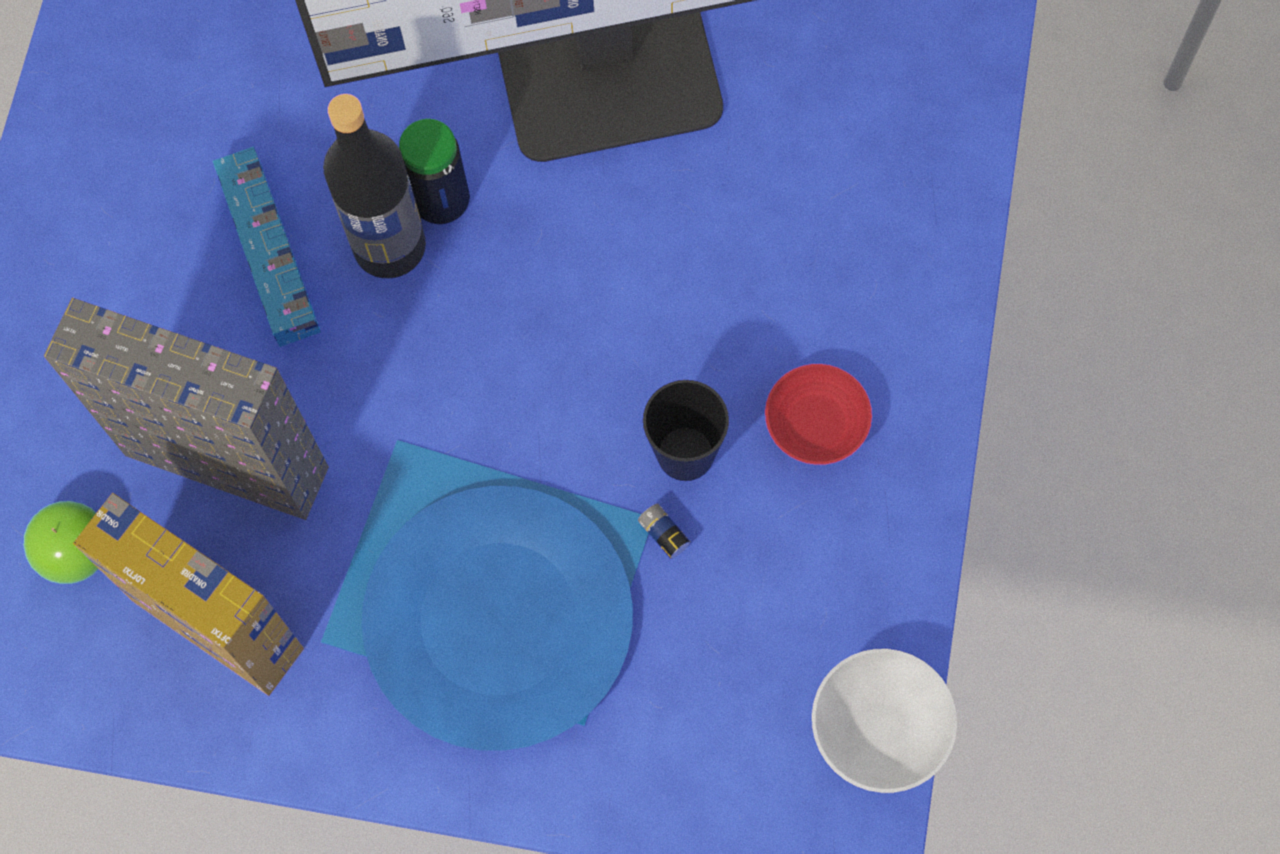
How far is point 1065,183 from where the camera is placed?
3103mm

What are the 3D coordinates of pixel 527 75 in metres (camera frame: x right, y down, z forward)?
(-0.119, -0.371, 2.210)

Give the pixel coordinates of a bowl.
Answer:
(884, 720)

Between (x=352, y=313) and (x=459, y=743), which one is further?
(x=352, y=313)

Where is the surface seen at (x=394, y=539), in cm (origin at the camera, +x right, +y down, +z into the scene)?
(-23.9, 11.0, 204.2)

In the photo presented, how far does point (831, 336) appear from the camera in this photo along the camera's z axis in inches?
83.45

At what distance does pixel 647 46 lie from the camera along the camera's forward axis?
2.22 metres

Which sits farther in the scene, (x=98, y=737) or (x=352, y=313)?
(x=352, y=313)

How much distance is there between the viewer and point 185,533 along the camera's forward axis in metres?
2.07

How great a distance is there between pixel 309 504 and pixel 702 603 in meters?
0.40

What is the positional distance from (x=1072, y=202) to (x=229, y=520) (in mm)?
1522

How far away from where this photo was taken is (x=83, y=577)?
2.02 m

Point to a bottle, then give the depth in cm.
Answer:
(372, 194), 196.8 cm

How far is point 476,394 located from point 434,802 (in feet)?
1.34

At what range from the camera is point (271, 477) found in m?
1.95

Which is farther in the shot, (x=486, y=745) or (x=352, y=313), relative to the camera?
(x=352, y=313)

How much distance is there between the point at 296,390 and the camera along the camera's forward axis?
211.2 centimetres

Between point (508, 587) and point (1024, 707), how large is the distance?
42.12 inches

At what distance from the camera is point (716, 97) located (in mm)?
2197
